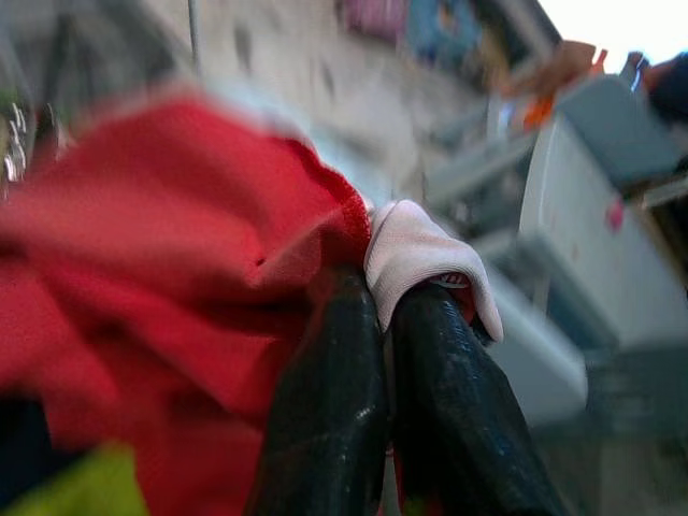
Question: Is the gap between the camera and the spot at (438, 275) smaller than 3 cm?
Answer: Nope.

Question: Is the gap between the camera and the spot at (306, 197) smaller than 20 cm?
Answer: Yep.

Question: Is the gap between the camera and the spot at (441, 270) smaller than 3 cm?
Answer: Nope.

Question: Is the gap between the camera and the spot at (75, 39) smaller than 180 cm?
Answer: Yep.

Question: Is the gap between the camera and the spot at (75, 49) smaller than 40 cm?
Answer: Nope.

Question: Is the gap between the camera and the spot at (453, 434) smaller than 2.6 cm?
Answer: Nope.

